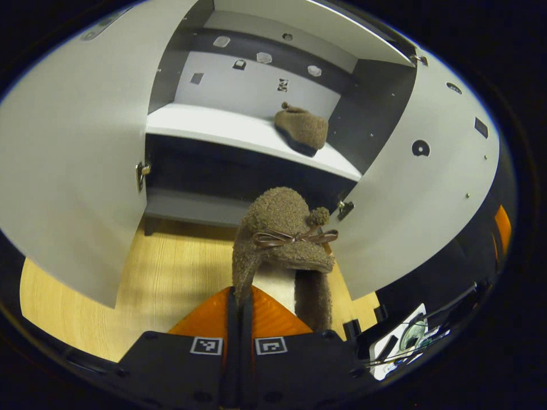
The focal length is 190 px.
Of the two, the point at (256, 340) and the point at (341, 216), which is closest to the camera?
point at (256, 340)
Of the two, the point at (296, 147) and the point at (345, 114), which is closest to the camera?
point at (296, 147)
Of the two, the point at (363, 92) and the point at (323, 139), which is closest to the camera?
point at (323, 139)
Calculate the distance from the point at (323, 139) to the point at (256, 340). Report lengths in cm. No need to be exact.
34
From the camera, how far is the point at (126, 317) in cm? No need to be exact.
21
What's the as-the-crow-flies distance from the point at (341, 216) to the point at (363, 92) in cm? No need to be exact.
47
